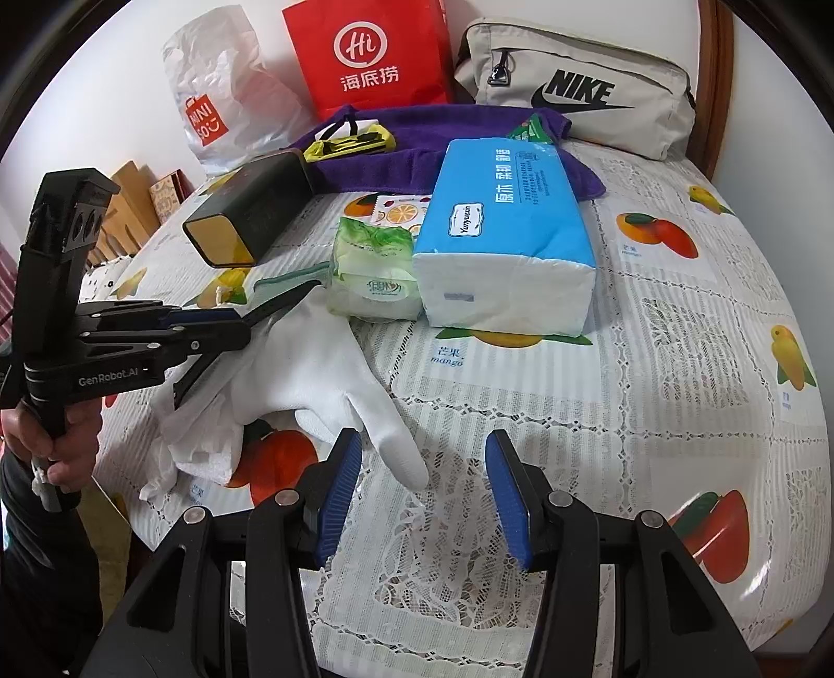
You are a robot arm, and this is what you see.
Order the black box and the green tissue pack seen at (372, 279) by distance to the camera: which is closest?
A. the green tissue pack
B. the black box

A. the green tissue pack

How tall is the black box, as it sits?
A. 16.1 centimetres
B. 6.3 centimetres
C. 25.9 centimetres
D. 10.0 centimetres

B. 6.3 centimetres

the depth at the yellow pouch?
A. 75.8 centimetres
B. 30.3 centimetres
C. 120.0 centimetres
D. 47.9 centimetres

B. 30.3 centimetres

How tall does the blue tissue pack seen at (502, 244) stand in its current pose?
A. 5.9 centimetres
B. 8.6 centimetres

A. 5.9 centimetres

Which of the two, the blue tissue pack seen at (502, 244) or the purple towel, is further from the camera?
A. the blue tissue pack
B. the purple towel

B. the purple towel

